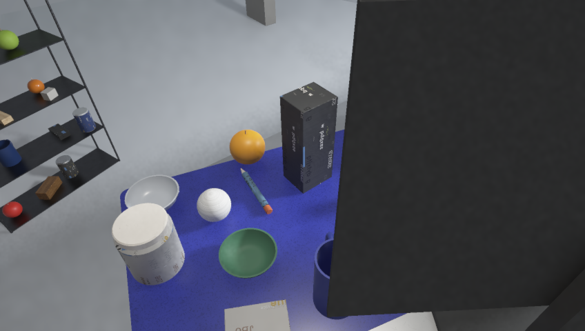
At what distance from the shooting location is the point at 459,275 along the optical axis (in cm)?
37.0

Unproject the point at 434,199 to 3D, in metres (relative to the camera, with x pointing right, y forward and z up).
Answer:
(0.111, 0.288, -0.027)

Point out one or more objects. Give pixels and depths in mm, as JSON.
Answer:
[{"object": "box", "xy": [308, 135], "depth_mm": 650}, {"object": "bowl", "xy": [248, 253], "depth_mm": 639}, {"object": "ball", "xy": [214, 205], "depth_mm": 655}]

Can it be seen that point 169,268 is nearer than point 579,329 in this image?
No

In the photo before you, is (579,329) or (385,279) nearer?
(385,279)

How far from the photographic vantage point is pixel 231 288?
596 millimetres

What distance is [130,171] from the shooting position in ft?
6.650

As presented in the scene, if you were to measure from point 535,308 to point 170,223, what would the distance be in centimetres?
56.9

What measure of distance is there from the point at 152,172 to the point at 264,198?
1474mm

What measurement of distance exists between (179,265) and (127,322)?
1015mm

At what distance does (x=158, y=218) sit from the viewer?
1.840 feet

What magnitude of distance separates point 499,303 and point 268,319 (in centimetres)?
29.8

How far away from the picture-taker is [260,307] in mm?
543

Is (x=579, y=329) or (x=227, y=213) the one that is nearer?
(x=579, y=329)

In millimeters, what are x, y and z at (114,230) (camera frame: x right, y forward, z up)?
(-263, 546, -96)

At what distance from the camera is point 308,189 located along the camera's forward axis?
0.746 m

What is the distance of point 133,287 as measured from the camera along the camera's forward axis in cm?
60.1

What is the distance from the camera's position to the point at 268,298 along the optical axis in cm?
58.2
